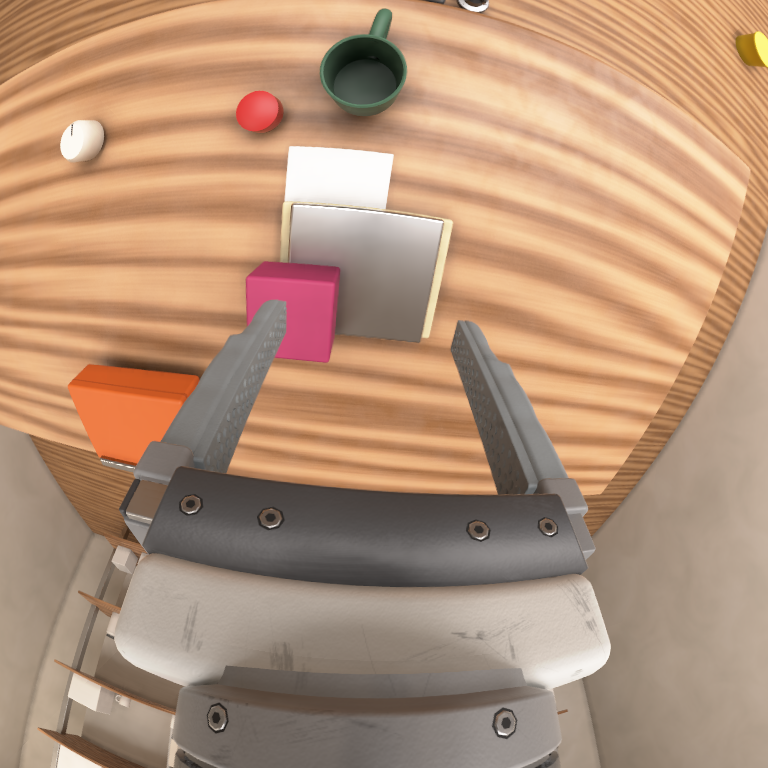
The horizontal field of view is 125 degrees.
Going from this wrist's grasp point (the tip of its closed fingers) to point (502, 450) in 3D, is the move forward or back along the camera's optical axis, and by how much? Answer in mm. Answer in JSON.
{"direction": "back", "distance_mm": 65}

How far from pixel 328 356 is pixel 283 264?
88 millimetres

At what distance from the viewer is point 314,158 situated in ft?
0.832

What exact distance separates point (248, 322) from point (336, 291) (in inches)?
2.95

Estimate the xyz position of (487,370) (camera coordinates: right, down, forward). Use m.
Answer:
(0.039, -0.005, 0.128)

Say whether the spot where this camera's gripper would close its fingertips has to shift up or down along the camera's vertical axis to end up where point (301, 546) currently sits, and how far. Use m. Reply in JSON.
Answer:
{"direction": "down", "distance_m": 0.055}

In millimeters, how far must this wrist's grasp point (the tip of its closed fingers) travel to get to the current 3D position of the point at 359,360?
209

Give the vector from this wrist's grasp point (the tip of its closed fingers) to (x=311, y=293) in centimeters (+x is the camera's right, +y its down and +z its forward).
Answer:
(-4.8, -3.9, 8.7)

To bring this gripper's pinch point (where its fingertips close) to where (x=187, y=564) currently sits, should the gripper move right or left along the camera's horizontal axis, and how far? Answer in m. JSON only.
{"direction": "left", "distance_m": 0.025}

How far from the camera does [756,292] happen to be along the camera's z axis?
1005 mm

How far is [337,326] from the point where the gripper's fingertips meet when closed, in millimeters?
164

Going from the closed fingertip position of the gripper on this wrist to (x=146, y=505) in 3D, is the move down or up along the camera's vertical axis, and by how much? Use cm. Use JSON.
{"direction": "down", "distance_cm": 5.4}

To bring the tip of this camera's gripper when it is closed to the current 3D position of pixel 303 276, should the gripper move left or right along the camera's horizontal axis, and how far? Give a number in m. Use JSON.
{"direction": "left", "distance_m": 0.055}

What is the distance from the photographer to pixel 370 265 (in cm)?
29.2

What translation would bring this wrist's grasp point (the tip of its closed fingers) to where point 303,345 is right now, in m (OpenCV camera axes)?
(-0.058, -0.003, 0.111)

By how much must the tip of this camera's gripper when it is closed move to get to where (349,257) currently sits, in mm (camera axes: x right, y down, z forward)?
(-23, -80, 121)

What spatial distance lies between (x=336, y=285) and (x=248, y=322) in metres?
0.076

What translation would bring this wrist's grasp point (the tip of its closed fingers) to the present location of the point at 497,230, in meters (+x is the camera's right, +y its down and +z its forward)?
(0.112, -0.115, 0.130)

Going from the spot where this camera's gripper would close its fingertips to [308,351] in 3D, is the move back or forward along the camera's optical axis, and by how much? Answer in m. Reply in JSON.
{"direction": "forward", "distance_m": 0.115}

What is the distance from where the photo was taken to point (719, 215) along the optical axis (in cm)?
26.0
